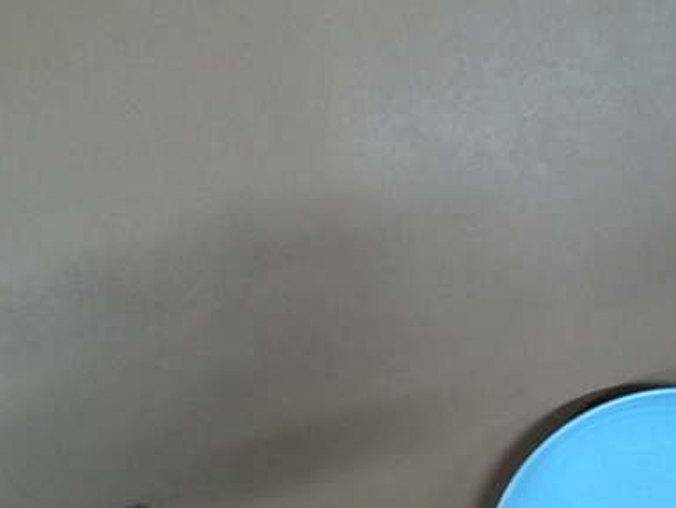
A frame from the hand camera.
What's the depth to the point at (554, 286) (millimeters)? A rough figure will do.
353
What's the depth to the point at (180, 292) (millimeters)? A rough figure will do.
370
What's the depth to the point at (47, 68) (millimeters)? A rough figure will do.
365
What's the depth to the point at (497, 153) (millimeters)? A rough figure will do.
349
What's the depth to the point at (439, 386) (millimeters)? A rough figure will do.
363
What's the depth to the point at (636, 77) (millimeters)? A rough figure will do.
339
